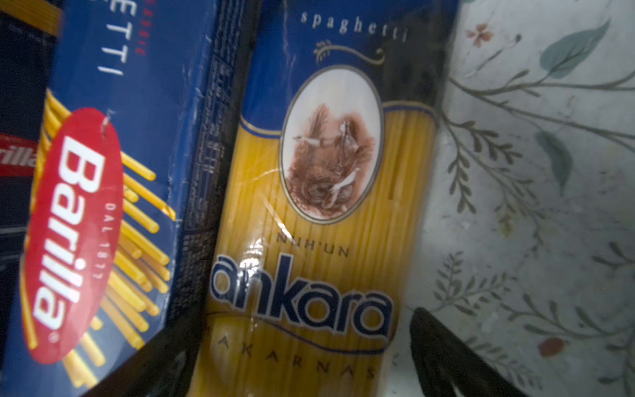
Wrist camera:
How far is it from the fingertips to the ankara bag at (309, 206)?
4.7 cm

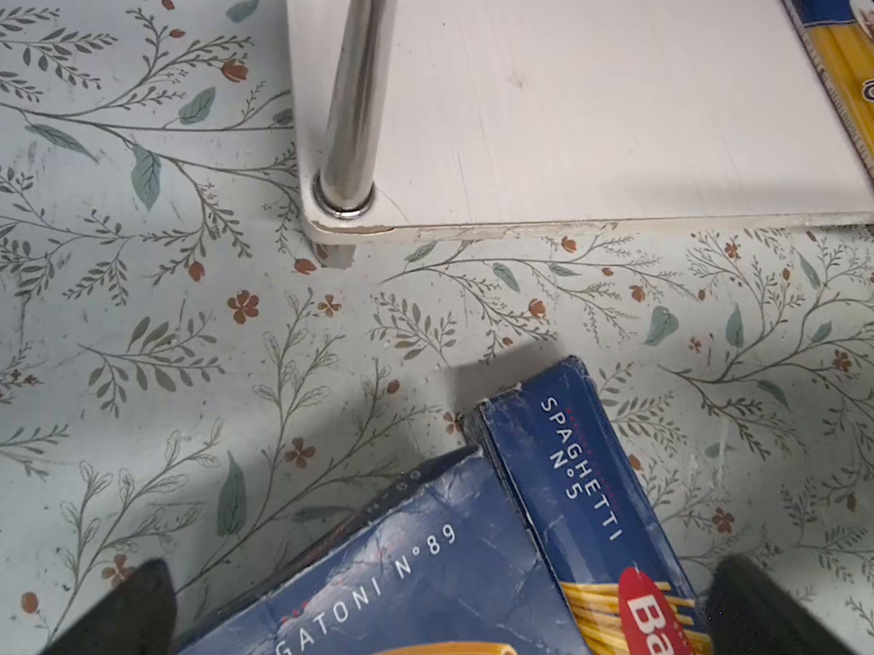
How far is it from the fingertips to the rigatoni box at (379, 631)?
12.8 cm

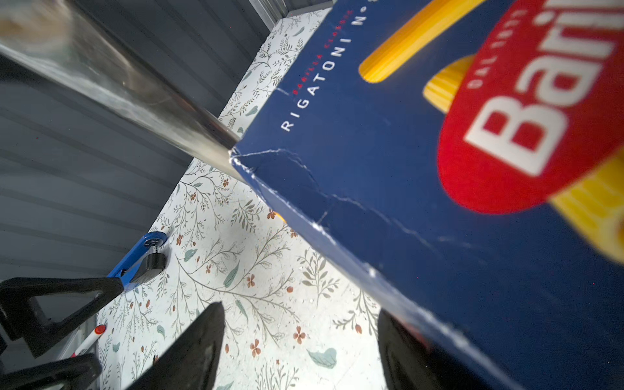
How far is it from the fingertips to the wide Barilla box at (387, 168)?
6.9 cm

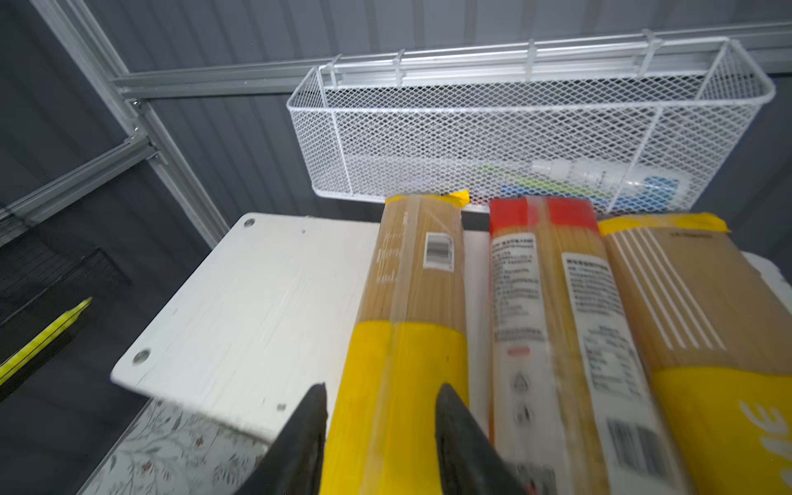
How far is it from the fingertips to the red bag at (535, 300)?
14.1 cm

